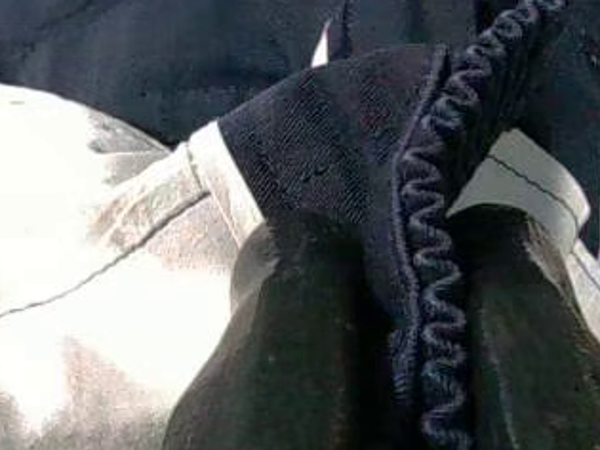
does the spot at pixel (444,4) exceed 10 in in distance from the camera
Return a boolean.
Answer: False
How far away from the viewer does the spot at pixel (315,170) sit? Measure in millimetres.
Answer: I'd say 95 mm.
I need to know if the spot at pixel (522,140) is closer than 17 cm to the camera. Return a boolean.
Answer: True
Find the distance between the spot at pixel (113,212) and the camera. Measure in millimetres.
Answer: I'd estimate 113 mm.
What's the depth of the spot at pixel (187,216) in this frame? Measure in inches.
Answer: Close to 4.3 in.
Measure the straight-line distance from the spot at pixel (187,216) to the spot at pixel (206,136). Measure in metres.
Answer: roughly 0.012 m
